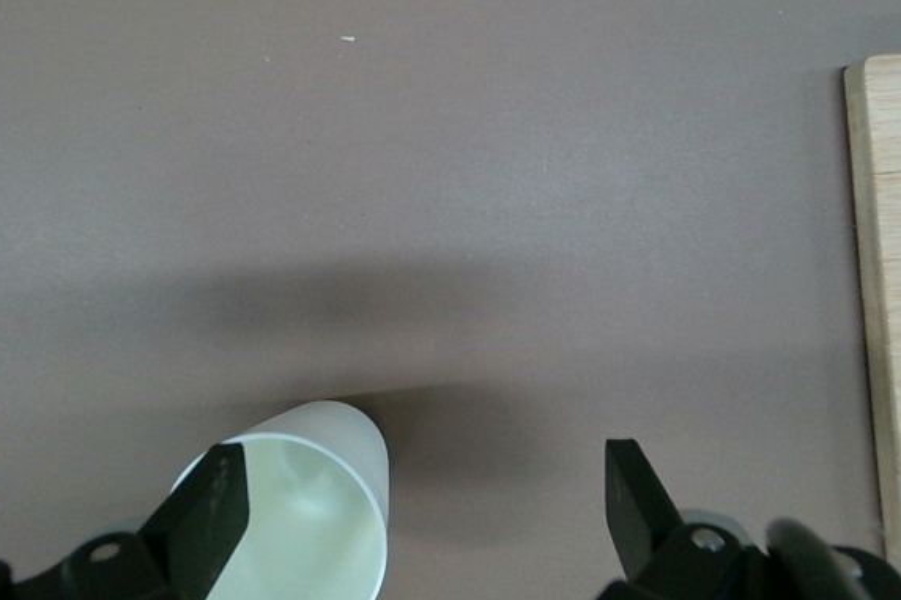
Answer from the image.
<question>If the camera pans right, will the white cup at [306, 564] drift toward the middle of the frame?</question>
<answer>no</answer>
<question>Would the white cup at [306, 564] appear on the left or right if this photo were shown mirrored?</question>
<answer>right</answer>
